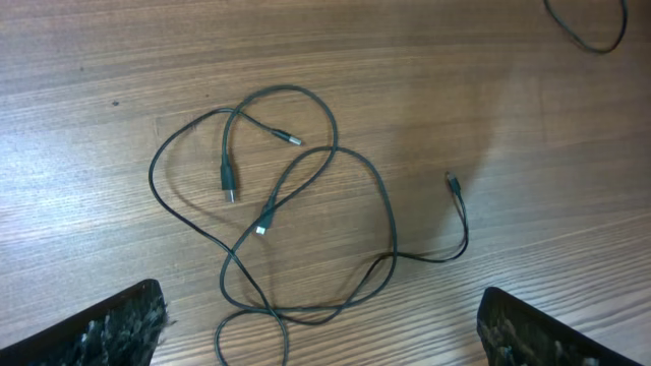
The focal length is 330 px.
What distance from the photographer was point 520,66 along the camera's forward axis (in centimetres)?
43.9

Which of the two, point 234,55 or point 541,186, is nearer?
point 234,55

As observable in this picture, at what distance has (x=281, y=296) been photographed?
0.356m

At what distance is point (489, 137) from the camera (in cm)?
42.4

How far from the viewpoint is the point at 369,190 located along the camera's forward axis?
383mm

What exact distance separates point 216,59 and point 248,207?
0.161 m

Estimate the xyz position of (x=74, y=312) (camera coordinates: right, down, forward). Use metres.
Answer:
(-0.238, 0.122, 0.309)

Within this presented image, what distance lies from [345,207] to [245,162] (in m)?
0.121

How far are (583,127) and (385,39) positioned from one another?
0.315m

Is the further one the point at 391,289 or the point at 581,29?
the point at 581,29

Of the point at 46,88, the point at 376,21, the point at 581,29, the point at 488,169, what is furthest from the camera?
the point at 581,29

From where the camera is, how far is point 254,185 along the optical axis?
35.3 cm

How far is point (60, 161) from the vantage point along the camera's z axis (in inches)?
12.21

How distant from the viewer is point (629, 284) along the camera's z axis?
47.3 cm

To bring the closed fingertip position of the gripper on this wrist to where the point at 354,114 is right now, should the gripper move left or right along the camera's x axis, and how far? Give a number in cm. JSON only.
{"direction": "right", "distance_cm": 3.3}

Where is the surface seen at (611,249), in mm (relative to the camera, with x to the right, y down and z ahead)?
(409, 94, 468)

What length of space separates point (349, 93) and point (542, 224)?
314 mm

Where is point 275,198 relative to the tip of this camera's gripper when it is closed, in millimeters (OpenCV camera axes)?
(-54, -18, 260)

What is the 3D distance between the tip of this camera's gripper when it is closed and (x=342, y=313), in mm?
298

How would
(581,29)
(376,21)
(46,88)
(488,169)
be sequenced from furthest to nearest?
1. (581,29)
2. (488,169)
3. (376,21)
4. (46,88)

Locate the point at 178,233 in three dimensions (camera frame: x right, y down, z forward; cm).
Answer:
(-15.0, 5.0, 33.3)

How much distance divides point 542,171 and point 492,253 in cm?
13.5

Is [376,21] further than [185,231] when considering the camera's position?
Yes

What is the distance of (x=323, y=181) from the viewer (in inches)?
14.60

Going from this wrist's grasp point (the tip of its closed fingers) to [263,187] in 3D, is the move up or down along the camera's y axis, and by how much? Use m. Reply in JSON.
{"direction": "up", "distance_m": 0.030}

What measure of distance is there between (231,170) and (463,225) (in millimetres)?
286

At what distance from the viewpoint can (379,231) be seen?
1.262 feet
